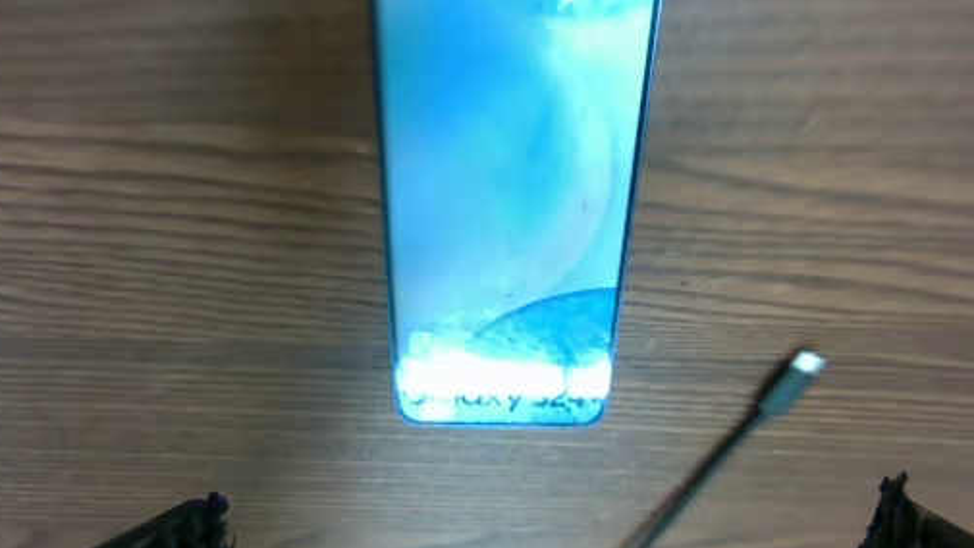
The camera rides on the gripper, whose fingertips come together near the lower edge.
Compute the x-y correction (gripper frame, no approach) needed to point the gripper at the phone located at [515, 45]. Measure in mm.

3 millimeters left / 64 millimeters up

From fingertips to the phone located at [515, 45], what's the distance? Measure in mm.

roughly 126 millimeters

